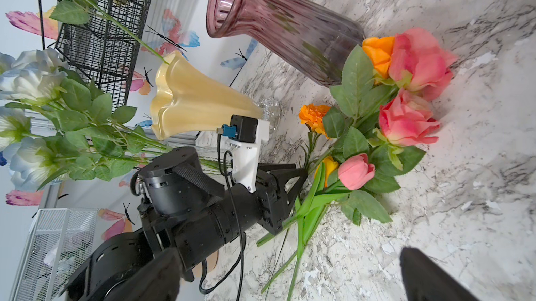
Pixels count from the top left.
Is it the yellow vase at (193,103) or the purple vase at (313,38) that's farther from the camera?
The yellow vase
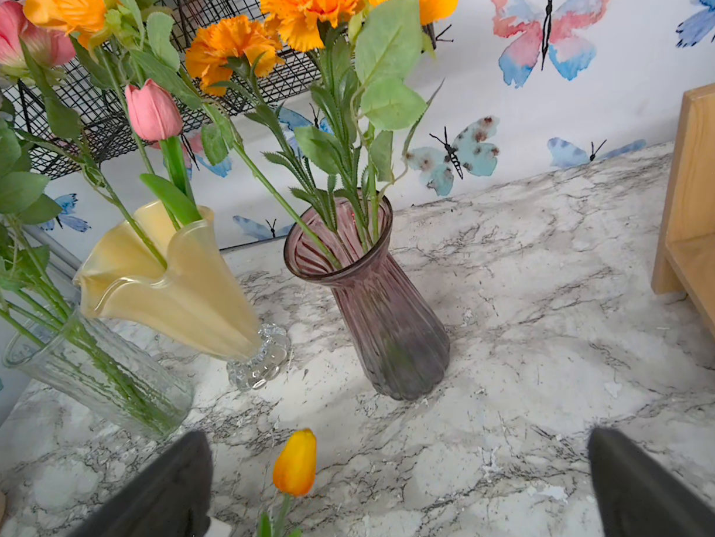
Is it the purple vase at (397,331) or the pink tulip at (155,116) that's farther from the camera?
The purple vase
